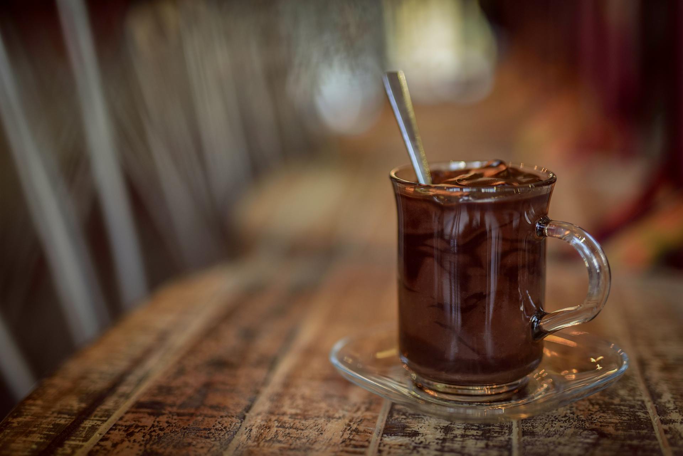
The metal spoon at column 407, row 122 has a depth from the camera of 39.2 cm.
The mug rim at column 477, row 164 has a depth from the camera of 41.6 cm.
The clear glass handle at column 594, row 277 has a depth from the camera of 36.8 cm.
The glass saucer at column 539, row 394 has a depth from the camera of 38.2 cm.
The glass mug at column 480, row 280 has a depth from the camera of 36.6 cm.
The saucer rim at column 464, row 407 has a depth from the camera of 36.9 cm.
